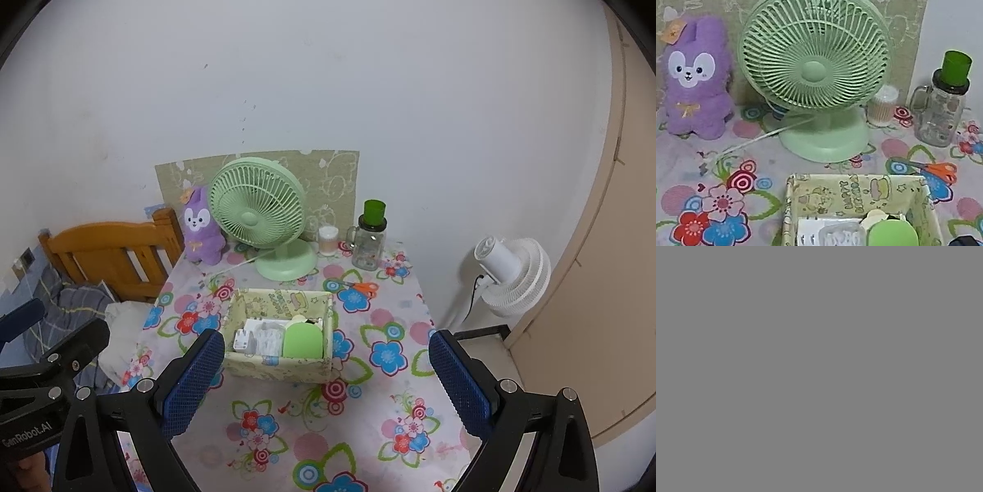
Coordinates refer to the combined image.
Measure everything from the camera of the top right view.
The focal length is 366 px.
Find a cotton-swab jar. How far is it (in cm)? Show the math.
Location: (884, 105)
Endpoints: (876, 126), (888, 85)
Apparent size = sqrt((888 - 876)**2 + (126 - 85)**2) = 43 px
Actual size ~ 8.9 cm
Depth = focal length * actual size / apparent size = 366 * 8.9 / 43 = 75.8 cm
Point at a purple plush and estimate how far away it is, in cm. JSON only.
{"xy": [697, 78], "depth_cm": 63.8}
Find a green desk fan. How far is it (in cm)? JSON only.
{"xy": [816, 69], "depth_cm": 48.5}
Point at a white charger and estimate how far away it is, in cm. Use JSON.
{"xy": [808, 244], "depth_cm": 45.3}
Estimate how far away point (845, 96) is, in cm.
52.4
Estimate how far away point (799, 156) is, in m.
0.668
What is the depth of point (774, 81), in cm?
52.1
